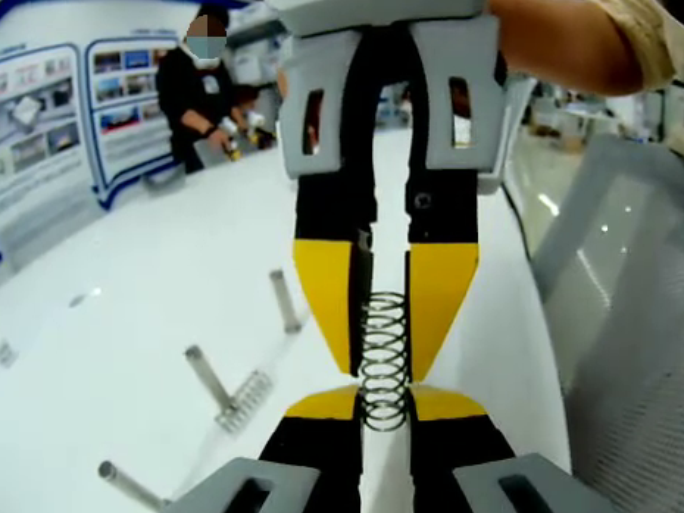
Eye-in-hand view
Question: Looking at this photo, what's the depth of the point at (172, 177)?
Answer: about 37 inches

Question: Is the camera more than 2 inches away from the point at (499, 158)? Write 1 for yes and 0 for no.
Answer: 1

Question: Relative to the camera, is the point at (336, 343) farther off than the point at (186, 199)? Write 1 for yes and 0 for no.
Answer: 0

